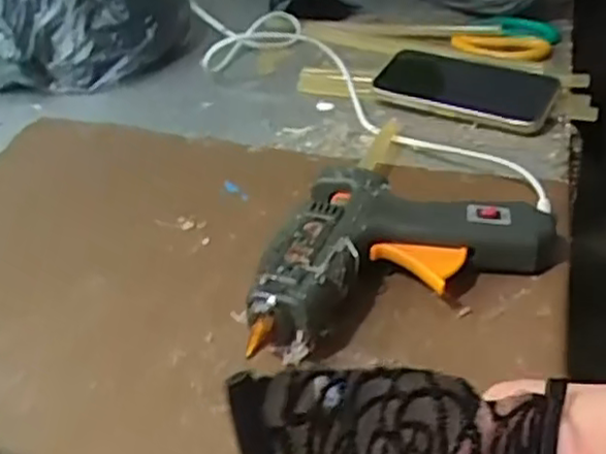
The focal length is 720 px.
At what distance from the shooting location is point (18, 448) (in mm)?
370

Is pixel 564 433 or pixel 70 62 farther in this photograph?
pixel 70 62

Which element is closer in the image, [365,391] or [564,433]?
[365,391]

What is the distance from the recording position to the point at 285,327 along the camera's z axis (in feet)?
1.253

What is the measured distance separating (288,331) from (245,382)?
0.834ft

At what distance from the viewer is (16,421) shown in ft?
1.263

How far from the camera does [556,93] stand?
2.014 feet

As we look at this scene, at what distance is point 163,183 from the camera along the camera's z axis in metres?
0.553

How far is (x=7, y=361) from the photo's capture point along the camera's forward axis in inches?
16.61

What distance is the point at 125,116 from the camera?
26.89 inches

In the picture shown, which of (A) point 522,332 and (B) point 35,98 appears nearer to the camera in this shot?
(A) point 522,332

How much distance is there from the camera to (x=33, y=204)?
55.0 centimetres

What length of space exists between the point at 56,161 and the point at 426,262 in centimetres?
31.9

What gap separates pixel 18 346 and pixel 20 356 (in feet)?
0.035

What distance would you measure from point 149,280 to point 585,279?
0.771m

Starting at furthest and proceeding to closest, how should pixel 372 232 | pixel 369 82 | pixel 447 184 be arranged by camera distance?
1. pixel 369 82
2. pixel 447 184
3. pixel 372 232

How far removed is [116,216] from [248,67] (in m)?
0.288

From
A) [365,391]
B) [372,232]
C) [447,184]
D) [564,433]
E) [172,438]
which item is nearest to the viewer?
[365,391]

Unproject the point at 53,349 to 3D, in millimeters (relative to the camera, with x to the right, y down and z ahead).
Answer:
(-148, 73, 430)

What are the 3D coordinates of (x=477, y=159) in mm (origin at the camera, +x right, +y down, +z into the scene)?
(131, -51, 537)

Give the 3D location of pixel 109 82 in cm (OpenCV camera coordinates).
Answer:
(-19.2, -14.4, 71.8)

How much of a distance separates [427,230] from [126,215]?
0.223 m

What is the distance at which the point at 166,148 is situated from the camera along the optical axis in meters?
0.598
